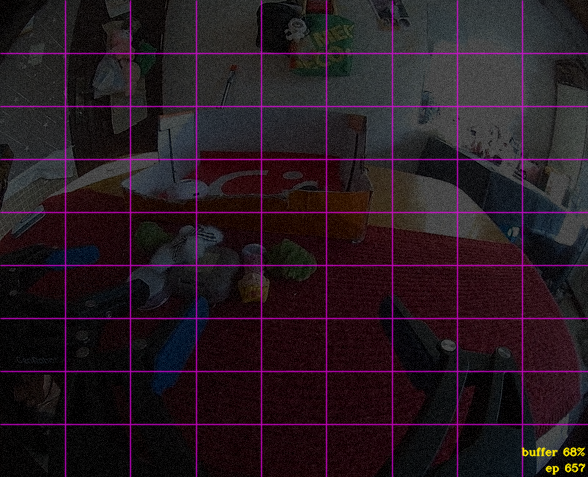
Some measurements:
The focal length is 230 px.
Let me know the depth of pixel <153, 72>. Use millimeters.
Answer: 1049
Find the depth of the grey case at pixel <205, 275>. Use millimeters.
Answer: 146
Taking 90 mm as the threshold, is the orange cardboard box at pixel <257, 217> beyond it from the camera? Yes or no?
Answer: yes
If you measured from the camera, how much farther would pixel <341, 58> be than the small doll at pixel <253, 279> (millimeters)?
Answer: 720
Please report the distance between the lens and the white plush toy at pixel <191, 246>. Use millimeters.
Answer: 148
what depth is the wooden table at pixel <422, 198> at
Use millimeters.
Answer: 346
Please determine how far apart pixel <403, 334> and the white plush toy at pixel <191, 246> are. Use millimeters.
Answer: 139
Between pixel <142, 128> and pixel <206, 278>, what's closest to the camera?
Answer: pixel <206, 278>
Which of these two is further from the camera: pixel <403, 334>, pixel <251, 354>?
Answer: pixel <251, 354>
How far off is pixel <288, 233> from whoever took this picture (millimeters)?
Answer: 223
